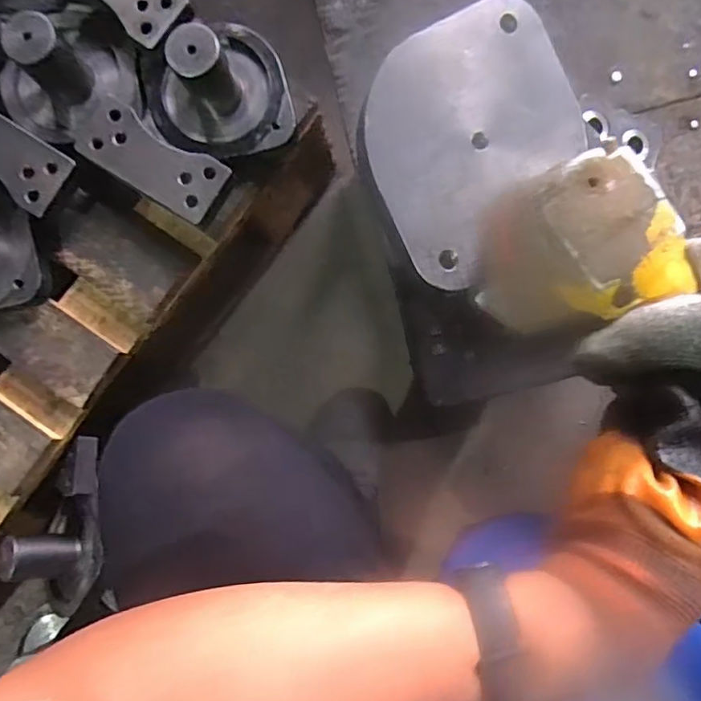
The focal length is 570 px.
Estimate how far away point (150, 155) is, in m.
0.540
